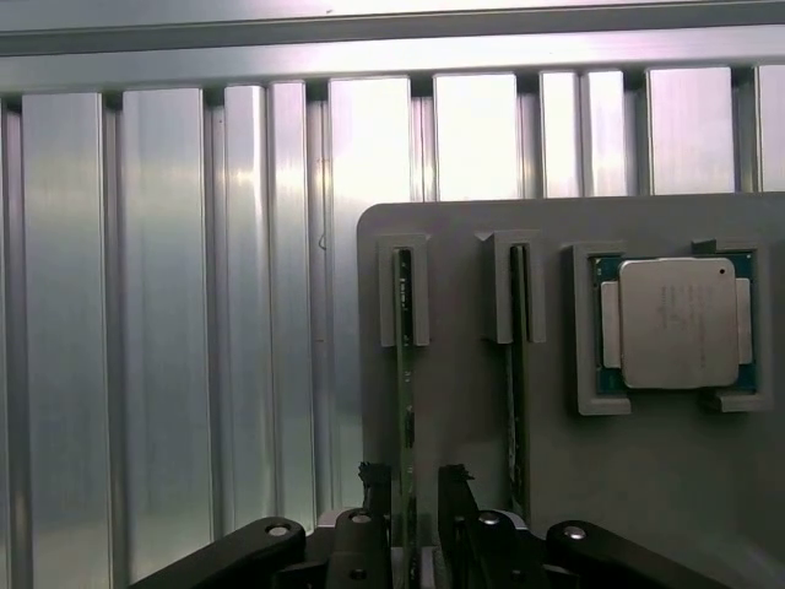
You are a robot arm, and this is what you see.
Checking the ribbed aluminium counter at 161,308 against the ram at 404,369, the one with less depth is the ram.
From the image, the width of the square silver processor chip at 677,322 is estimated at 0.038 meters.
The actual distance between the flat grey plastic holder at 577,492 and the ribbed aluminium counter at 161,308 is close to 0.167 meters.
